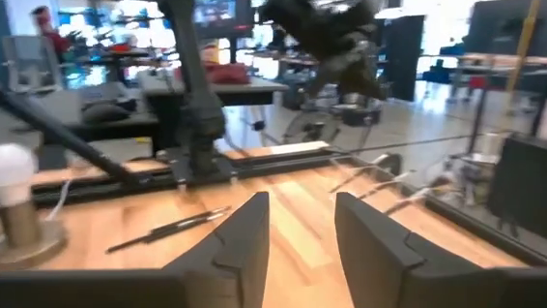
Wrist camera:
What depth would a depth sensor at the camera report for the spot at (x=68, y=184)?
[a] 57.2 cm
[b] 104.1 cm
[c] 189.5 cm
a
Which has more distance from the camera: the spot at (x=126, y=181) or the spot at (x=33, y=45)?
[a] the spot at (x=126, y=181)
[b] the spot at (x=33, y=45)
b
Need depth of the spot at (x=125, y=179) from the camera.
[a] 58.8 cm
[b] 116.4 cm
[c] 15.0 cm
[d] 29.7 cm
a
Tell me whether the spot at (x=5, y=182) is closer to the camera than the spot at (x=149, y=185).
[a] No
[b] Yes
b
